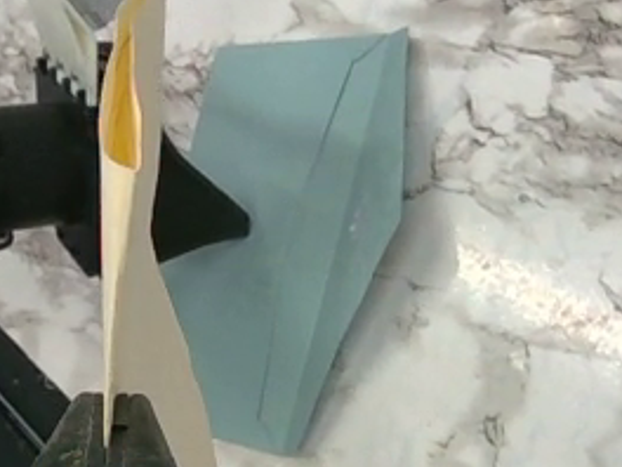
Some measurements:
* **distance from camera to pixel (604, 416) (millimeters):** 375
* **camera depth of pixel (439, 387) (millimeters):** 412
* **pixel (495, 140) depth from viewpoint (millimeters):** 441
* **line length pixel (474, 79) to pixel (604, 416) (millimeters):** 170
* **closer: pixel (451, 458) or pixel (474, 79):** pixel (451, 458)
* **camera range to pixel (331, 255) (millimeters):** 464
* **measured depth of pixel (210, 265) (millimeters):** 499
